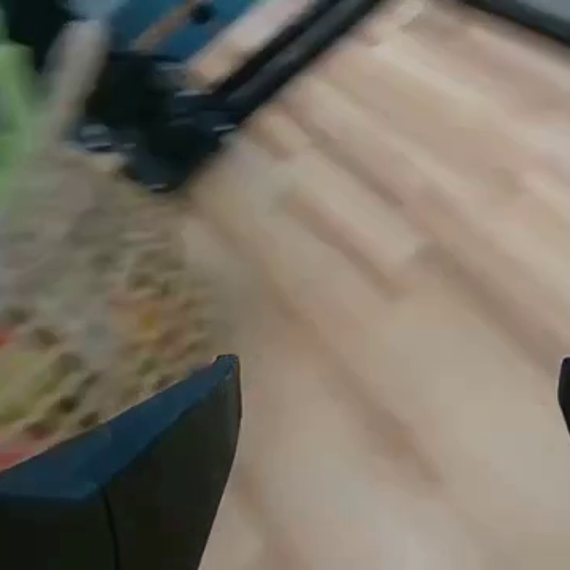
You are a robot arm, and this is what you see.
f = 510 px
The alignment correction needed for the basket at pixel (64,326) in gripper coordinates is 20cm to the left and 8cm down.
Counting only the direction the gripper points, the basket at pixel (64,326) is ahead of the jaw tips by 21cm.
